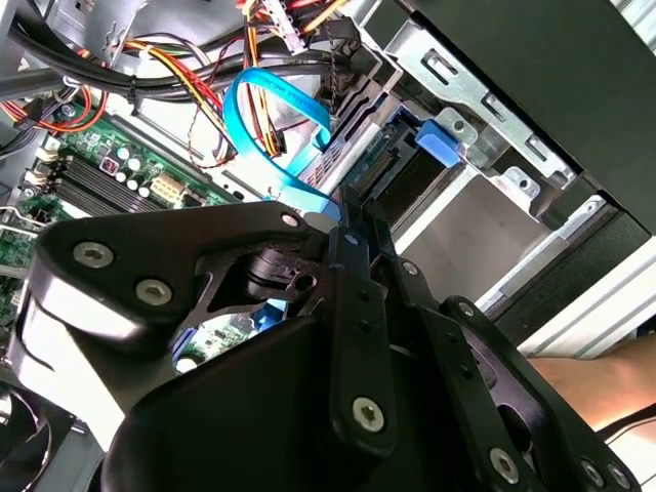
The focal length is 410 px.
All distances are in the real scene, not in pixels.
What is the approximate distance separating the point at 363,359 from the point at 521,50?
4.07 inches

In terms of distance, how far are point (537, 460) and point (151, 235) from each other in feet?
0.303

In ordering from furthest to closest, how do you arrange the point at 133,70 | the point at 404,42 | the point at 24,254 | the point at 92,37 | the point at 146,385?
the point at 24,254
the point at 133,70
the point at 92,37
the point at 404,42
the point at 146,385

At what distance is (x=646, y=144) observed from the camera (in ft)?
0.438

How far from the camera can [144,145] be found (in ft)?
0.942

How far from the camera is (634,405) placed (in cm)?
38.6

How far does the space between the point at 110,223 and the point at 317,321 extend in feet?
0.156

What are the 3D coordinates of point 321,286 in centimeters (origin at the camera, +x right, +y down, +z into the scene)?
(-0.1, 1.1, 10.2)

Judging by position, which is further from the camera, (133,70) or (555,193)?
(133,70)

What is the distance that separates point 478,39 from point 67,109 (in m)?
0.264

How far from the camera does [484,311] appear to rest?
6.70 inches

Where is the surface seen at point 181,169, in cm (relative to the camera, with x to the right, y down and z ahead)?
(-10.5, -5.4, 29.4)

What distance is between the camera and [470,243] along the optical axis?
22.6cm

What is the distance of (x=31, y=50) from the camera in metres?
0.178

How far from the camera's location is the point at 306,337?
0.086 meters

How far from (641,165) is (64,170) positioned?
1.068ft

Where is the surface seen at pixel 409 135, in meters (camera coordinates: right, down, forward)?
(0.031, -0.040, 0.150)

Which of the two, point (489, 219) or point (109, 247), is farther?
point (489, 219)

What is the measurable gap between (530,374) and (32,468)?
1.169ft

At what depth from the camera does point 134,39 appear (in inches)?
9.58

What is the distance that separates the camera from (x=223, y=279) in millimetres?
107

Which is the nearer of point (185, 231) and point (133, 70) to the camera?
point (185, 231)

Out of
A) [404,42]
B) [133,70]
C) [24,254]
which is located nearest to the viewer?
[404,42]
